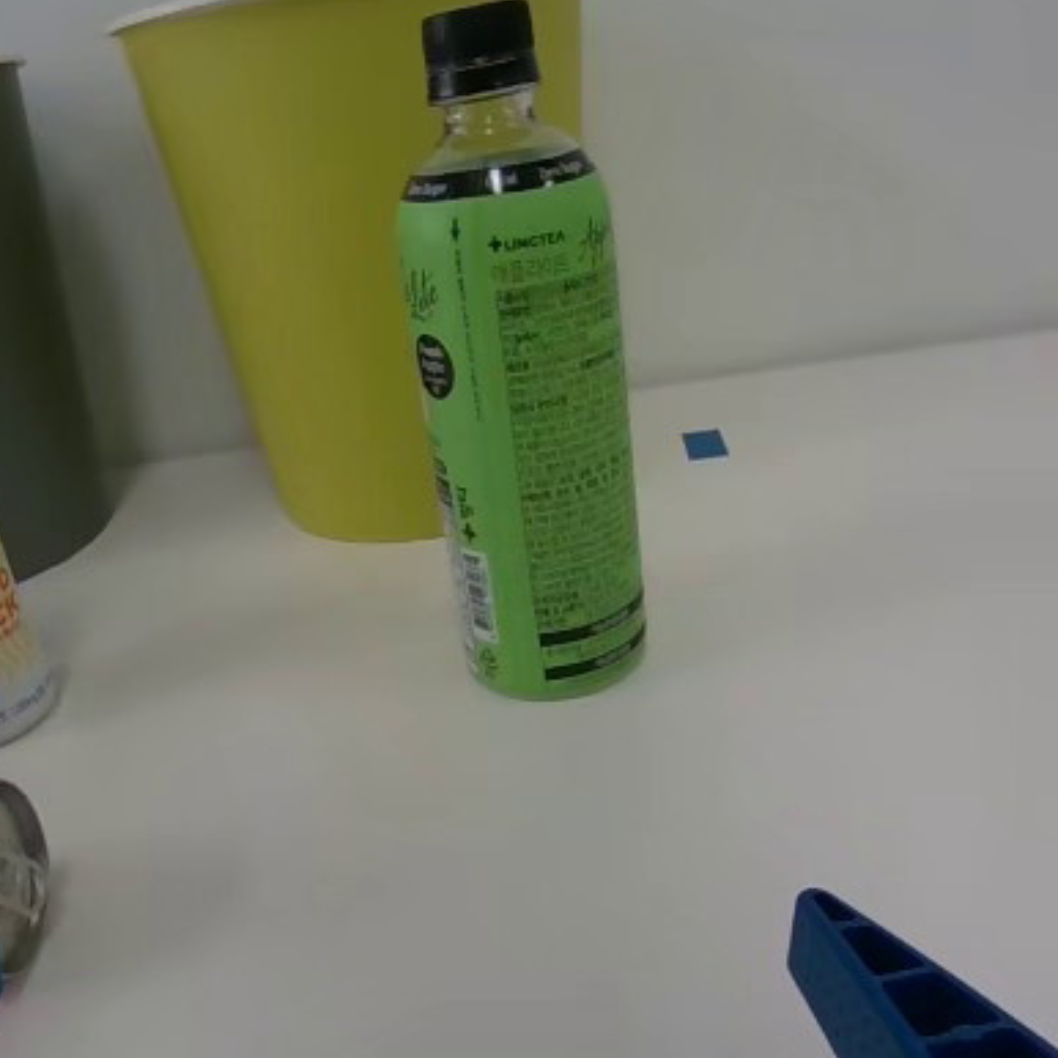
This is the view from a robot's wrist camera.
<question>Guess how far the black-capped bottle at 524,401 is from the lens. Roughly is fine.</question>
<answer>It's roughly 31 cm from the lens.</answer>
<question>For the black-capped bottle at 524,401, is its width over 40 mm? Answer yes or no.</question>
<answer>yes</answer>
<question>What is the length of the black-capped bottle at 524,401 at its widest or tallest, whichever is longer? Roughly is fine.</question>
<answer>21 cm or so.</answer>
